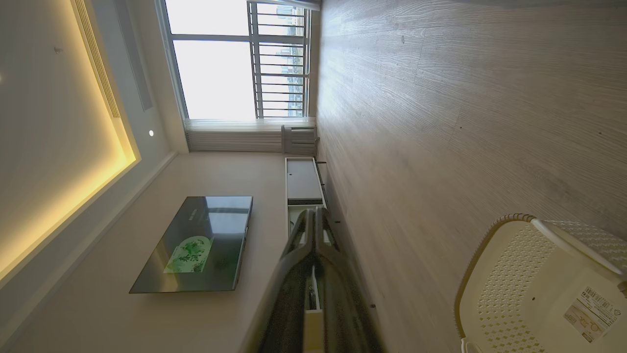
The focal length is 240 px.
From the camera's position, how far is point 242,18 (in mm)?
3622

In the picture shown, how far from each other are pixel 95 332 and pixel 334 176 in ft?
7.166

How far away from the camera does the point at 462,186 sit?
2.204 ft

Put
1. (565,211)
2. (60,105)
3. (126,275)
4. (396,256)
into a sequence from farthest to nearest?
(60,105) > (126,275) > (396,256) > (565,211)

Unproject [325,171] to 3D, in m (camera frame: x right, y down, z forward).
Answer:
(0.168, -0.053, 3.003)

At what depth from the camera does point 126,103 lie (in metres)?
3.103

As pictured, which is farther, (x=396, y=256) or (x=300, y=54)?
(x=300, y=54)

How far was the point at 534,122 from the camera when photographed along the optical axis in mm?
460

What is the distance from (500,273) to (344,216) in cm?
177.8

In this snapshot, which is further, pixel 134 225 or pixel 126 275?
pixel 134 225

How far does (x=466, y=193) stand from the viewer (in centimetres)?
65.7

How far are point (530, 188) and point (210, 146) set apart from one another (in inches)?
159.48

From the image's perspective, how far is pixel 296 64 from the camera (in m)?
3.786

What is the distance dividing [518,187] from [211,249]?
209.4cm

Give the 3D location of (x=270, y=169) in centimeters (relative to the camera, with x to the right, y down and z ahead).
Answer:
(-58.2, -8.0, 336.9)

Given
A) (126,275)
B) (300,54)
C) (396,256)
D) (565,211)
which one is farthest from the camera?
(300,54)

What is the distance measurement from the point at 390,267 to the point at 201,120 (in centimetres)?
396.0

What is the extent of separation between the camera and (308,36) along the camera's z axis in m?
3.411

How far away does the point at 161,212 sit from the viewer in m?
2.606

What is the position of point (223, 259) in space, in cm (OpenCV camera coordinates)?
(-71.6, 67.3, 194.6)

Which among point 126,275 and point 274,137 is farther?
point 274,137

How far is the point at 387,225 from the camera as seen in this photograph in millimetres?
1215

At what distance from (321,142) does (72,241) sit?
284.4cm
